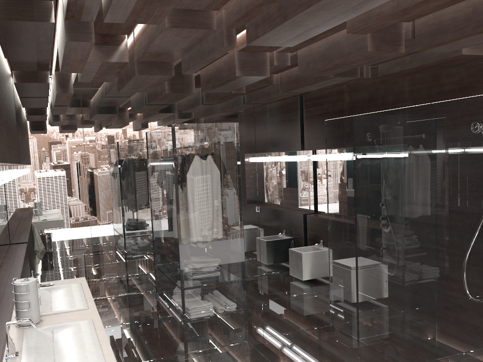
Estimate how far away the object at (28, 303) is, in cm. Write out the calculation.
Edge pixels: (32, 276), (36, 324)
Actual size ≈ 27.1 cm
Size in pixels = √((36 - 32)² + (324 - 276)²) = 48 px
Focal length ≈ 470 px
Depth = focal length × actual size / size in pixels = 470 × 27.1 / 48 = 265.4 cm
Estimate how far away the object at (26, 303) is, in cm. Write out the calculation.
Edge pixels: (32, 276), (36, 324)
Actual size ≈ 27.1 cm
Size in pixels = √((36 - 32)² + (324 - 276)²) = 48 px
Depth = focal length × actual size / size in pixels = 470 × 27.1 / 48 = 265.4 cm
